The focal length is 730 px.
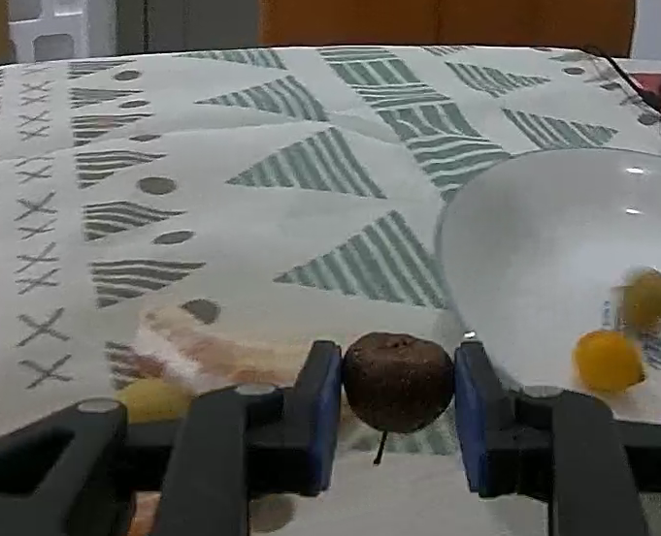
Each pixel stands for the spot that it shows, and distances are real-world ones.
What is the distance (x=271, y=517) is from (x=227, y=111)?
0.264 m

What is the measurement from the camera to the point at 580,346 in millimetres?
268

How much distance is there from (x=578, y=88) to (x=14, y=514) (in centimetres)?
50.5

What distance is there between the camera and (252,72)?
47.3 cm

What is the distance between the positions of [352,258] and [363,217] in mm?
32

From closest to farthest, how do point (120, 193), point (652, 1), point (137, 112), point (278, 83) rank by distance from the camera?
point (120, 193)
point (137, 112)
point (278, 83)
point (652, 1)

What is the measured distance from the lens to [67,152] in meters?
0.375

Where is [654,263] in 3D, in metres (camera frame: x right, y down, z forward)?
(0.157, 0.000, 0.327)

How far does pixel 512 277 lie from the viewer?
11.94 inches

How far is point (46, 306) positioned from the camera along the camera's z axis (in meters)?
0.276

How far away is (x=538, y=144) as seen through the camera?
42.6 cm

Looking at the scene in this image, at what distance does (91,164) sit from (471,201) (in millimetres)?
198

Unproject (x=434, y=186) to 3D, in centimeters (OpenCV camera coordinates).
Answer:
(5.4, -4.3, 37.4)

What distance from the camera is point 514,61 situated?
533mm

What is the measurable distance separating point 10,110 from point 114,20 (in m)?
1.321

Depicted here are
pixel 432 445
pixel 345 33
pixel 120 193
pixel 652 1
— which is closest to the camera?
pixel 432 445

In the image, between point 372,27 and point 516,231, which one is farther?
point 372,27

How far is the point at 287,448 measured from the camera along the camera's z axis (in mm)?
100

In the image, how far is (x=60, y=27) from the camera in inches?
60.82

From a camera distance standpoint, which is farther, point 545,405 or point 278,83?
point 278,83

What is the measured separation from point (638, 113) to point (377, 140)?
204 mm

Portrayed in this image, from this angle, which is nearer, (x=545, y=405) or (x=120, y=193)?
(x=545, y=405)

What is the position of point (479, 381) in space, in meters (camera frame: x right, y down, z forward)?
(0.025, 0.020, 0.122)
